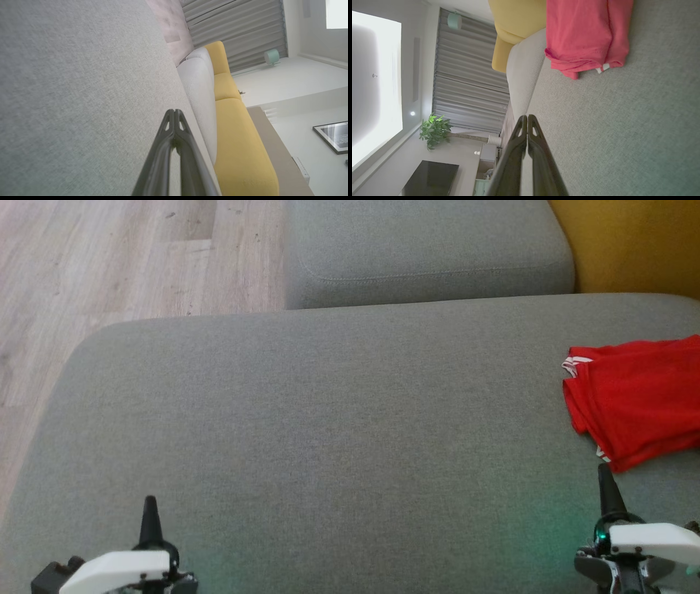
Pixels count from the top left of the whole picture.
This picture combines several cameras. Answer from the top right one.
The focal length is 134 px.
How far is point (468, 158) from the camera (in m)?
3.15
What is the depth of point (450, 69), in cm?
347.2
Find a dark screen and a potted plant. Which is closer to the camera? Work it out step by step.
Dark screen: pixel (430, 178), depth ≈ 235.7 cm
Potted plant: pixel (435, 130), depth ≈ 305.7 cm
Depths: 235.7 < 305.7
Answer: dark screen
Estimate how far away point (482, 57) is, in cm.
348.7
